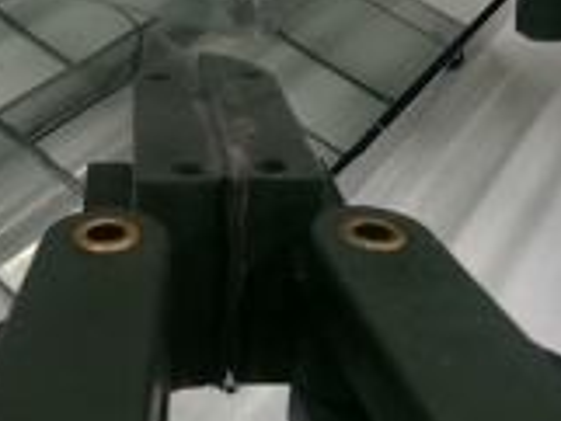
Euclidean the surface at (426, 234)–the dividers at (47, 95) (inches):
4.9
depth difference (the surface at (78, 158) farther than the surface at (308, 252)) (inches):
3.6
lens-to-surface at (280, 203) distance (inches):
3.3
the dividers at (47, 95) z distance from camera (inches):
7.1
